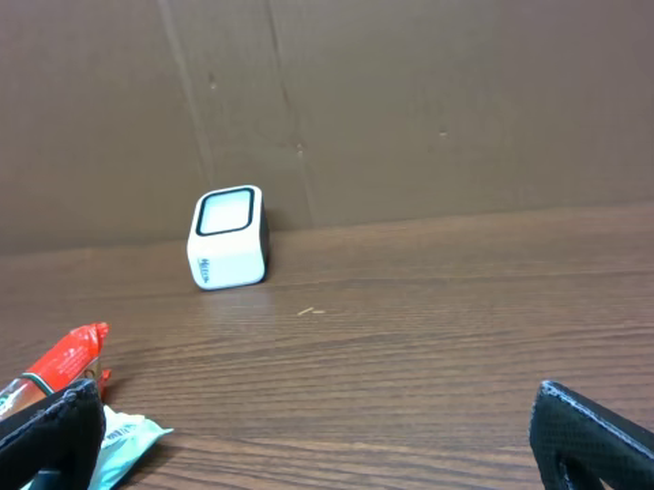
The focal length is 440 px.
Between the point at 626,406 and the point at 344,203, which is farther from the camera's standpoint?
the point at 344,203

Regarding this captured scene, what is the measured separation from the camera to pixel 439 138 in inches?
22.54

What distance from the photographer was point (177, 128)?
0.638 metres

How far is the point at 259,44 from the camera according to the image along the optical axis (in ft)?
1.843

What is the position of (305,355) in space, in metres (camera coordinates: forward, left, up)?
(0.398, 0.019, -0.100)

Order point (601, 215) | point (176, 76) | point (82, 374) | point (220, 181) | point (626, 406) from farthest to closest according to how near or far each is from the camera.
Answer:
point (220, 181) → point (176, 76) → point (601, 215) → point (82, 374) → point (626, 406)

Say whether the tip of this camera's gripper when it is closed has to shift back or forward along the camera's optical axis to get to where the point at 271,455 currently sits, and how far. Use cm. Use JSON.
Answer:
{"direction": "forward", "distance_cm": 21.4}

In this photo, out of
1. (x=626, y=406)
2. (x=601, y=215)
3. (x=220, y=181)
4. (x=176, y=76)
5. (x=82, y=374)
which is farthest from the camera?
(x=220, y=181)

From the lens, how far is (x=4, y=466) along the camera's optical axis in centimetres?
6.5

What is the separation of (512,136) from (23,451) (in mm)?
585

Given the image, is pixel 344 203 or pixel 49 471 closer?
pixel 49 471

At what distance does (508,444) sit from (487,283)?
0.194 m

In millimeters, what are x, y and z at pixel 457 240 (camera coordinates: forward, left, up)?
(546, -159, 6)

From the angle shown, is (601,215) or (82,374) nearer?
(82,374)

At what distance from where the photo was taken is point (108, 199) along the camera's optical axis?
0.721 metres

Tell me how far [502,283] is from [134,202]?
0.568m

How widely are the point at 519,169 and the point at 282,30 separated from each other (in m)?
0.348

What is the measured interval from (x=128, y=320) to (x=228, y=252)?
14.0 cm

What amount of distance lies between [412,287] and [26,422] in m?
0.421

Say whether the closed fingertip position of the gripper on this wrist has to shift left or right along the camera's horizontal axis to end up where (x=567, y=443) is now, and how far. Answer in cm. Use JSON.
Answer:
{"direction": "right", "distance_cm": 4.8}

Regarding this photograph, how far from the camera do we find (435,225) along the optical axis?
59.6 cm

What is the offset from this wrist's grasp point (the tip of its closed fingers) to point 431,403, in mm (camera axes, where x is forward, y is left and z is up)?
(232, -79, -82)

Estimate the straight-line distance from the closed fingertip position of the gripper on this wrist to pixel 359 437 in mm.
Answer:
238

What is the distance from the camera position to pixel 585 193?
568mm

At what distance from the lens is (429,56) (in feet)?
1.741

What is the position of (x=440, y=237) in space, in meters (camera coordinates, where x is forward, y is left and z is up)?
(0.561, -0.143, 0.010)

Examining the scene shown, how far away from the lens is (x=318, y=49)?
552mm
